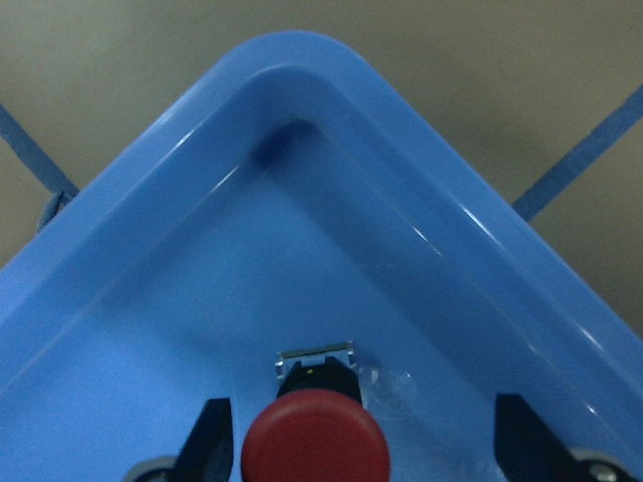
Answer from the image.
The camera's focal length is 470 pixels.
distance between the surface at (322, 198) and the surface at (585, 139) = 0.113m
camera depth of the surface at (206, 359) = 0.195m
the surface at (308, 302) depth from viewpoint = 0.190m
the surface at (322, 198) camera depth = 0.191m
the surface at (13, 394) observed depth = 0.197m
